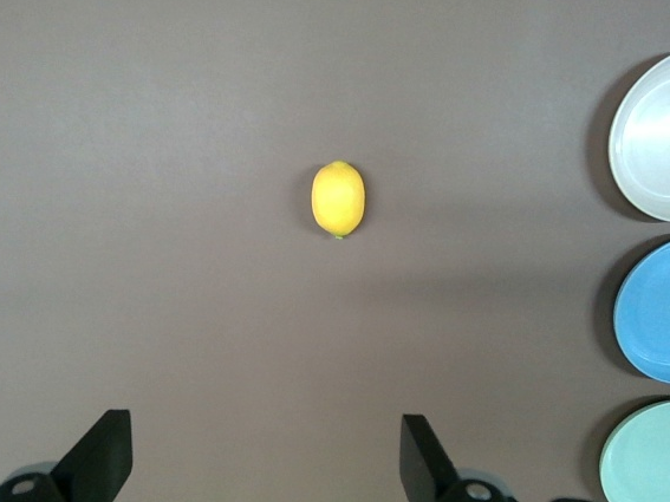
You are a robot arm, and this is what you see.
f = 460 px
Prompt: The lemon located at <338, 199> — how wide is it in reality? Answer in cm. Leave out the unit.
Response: 6.3

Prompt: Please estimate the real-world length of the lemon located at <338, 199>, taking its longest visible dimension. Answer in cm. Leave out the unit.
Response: 9.0

